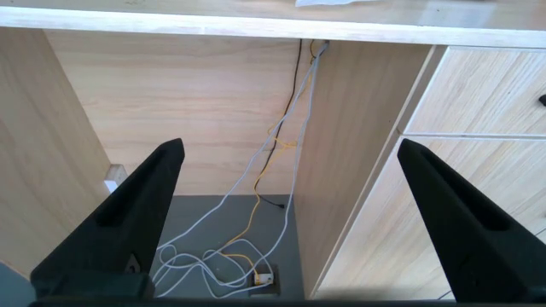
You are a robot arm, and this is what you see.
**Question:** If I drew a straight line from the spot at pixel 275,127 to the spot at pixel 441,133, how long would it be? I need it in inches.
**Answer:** 26.0 in

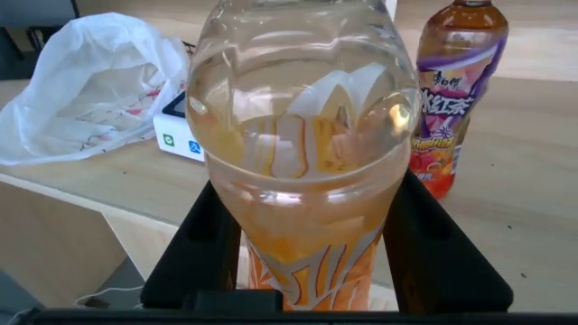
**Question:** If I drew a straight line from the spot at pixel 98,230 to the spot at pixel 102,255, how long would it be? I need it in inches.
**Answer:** 5.2 in

